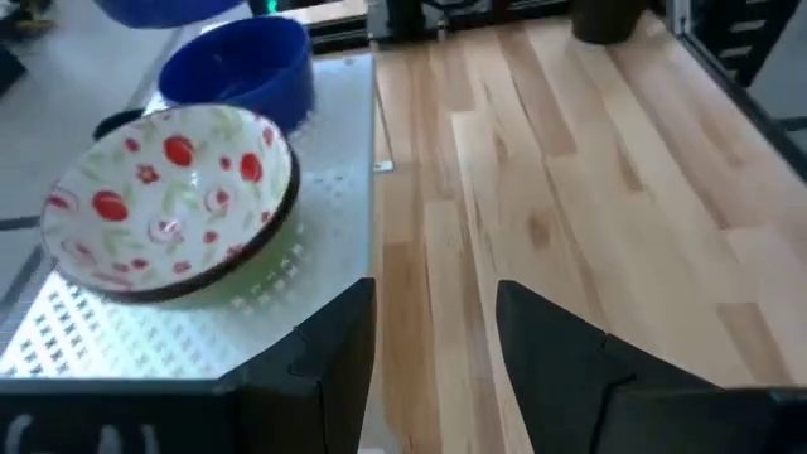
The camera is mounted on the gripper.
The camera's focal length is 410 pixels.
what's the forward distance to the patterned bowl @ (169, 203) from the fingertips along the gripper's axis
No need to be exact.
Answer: About 0.14 m, forward only.
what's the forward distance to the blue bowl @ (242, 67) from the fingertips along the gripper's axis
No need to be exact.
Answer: About 0.29 m, forward only.
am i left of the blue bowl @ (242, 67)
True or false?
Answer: False.
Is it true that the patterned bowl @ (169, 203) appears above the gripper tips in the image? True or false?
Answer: True.
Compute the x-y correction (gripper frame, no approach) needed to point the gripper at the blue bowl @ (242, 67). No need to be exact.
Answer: Go 0.16 m to the left and 0.07 m up.
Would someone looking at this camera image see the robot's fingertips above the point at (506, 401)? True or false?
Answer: True.
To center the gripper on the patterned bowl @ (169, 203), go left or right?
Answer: Left for the patterned bowl @ (169, 203).
